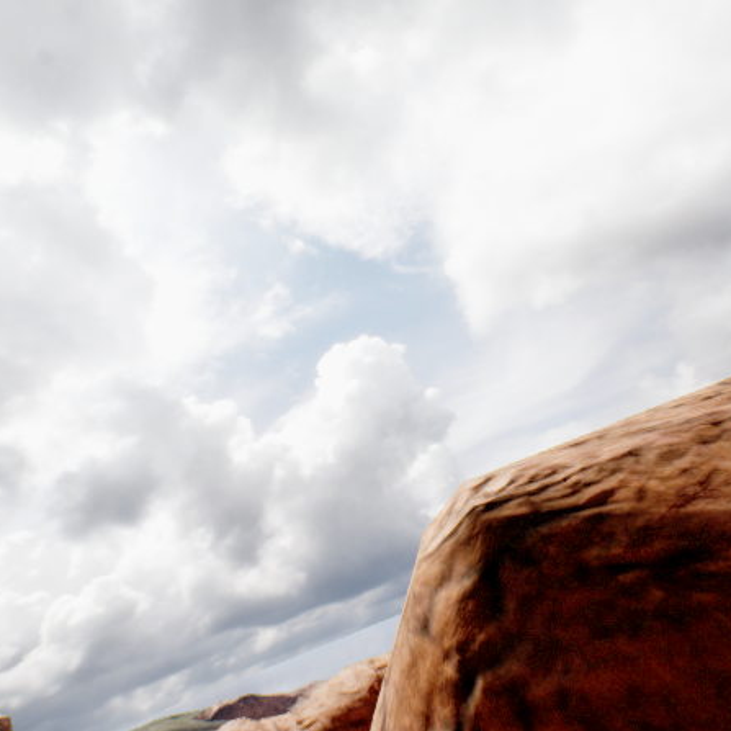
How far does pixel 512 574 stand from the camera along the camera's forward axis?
424 centimetres

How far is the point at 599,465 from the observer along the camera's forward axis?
5.38 metres

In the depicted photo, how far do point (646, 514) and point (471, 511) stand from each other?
58.6 inches

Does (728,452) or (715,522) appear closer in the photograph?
(715,522)

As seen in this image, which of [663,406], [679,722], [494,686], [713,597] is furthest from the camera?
[663,406]

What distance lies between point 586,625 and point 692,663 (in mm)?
648

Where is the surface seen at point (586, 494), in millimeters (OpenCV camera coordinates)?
(1982, 1179, 4768)

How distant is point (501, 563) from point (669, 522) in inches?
52.8

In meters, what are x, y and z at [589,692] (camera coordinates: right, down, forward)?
(1.50, 2.22, 3.56)

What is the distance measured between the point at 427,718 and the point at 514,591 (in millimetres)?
1348

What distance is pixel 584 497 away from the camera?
4.71m

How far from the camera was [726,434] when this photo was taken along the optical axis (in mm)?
5628

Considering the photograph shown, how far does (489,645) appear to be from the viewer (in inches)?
158

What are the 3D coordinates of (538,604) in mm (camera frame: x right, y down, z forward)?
(1316, 1837, 4028)

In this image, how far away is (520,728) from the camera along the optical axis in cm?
365

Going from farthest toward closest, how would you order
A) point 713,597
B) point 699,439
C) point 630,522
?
point 699,439
point 630,522
point 713,597

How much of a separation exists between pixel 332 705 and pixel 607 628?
1201 inches

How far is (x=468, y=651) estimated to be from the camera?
4.11 metres

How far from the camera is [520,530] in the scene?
175 inches

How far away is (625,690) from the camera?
3.48m

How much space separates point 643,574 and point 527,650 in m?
1.01

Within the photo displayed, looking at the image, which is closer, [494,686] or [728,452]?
[494,686]
